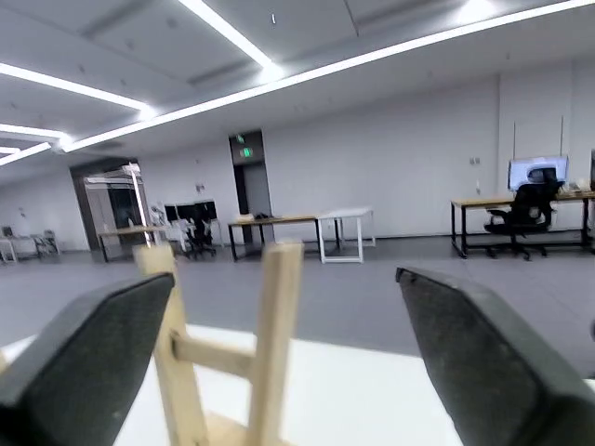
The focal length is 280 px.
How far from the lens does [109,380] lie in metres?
0.066

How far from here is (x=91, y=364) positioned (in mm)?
60

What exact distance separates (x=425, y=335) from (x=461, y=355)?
0.61 inches

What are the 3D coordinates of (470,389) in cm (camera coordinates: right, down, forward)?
(4.0, 3.3, 6.3)

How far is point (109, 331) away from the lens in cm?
6.6

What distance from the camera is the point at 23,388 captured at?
0.150ft

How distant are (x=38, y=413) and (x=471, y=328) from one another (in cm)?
8.6

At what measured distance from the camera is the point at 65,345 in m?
0.055

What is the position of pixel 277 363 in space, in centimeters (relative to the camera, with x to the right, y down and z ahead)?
(-1.1, 7.6, 18.0)

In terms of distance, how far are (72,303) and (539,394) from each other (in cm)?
9.5

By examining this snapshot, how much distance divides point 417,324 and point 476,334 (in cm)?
2.4

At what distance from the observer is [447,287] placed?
71 millimetres

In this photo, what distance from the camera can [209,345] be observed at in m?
0.213

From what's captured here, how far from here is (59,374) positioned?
52 mm

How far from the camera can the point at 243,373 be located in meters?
0.197

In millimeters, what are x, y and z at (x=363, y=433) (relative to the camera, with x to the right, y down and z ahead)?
(73, 204, 305)

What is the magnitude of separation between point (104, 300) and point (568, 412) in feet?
0.300
